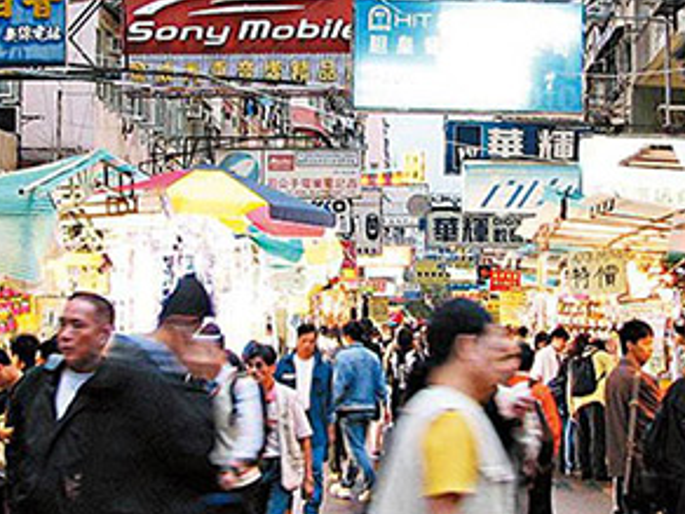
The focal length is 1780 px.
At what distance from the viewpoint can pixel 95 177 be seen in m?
16.9

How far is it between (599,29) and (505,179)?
2764cm

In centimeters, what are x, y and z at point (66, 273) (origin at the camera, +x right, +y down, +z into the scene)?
(-260, 15, 1697)

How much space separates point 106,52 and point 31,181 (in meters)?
21.0

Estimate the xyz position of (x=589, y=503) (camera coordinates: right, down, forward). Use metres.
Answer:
(2.56, 2.54, 18.42)

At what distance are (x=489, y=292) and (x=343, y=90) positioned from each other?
1081 inches

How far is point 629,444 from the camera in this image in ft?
37.8

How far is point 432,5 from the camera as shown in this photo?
18.4 m

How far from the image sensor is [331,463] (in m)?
20.3

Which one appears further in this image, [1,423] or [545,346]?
[545,346]

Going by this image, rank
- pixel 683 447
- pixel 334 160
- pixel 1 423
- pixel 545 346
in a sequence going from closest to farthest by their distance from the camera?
pixel 683 447 < pixel 1 423 < pixel 545 346 < pixel 334 160

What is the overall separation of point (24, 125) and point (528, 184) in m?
8.37

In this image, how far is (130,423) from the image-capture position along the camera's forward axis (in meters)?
5.27

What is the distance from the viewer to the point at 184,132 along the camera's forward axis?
43.1 metres

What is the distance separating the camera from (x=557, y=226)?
17.9 metres

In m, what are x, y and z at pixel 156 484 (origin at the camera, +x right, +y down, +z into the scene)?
(-0.55, 0.67, 5.29)

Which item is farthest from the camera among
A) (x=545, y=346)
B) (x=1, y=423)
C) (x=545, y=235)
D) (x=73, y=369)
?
(x=545, y=346)

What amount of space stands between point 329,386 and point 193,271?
176cm

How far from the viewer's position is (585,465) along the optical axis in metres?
21.8

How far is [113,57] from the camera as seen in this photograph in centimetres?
3387

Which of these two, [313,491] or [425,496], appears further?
[313,491]

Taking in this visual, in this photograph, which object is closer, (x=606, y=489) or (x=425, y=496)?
(x=425, y=496)

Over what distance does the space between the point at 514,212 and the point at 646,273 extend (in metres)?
8.37
